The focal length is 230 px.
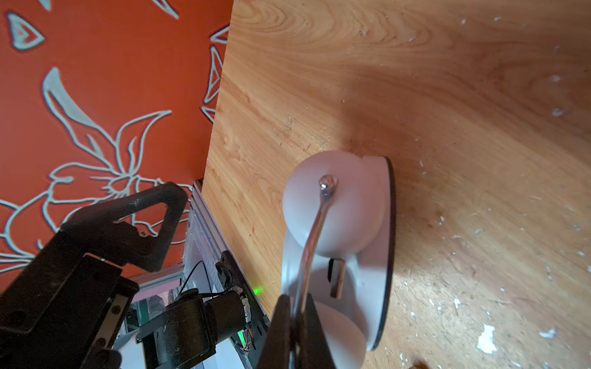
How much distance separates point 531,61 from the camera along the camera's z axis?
131 millimetres

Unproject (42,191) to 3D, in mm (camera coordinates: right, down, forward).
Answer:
(-456, 11, 406)

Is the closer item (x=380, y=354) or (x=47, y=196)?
(x=380, y=354)

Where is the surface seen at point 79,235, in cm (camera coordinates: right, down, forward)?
(-13.7, 3.0, 14.4)

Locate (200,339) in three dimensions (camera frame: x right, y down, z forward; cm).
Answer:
(-12.8, 19.4, 30.8)

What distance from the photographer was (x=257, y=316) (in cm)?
37.4

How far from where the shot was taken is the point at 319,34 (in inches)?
9.64

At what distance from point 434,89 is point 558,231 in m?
0.110

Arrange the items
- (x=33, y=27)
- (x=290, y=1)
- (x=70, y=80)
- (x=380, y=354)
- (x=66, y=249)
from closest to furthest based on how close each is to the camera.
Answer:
1. (x=66, y=249)
2. (x=380, y=354)
3. (x=290, y=1)
4. (x=33, y=27)
5. (x=70, y=80)

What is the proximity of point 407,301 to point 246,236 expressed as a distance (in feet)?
0.872

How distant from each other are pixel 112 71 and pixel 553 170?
546 millimetres

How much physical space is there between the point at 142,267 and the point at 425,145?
0.235 m

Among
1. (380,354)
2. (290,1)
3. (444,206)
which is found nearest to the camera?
(444,206)

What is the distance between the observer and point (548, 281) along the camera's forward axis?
0.134 m

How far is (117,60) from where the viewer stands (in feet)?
1.219

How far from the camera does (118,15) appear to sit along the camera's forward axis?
343 mm

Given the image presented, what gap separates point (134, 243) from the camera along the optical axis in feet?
0.558

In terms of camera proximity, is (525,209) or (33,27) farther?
(33,27)

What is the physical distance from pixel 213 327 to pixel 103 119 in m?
0.385

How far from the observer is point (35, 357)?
0.108m

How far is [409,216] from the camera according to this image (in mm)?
190

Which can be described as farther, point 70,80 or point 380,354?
point 70,80

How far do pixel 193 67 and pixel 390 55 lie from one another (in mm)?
396
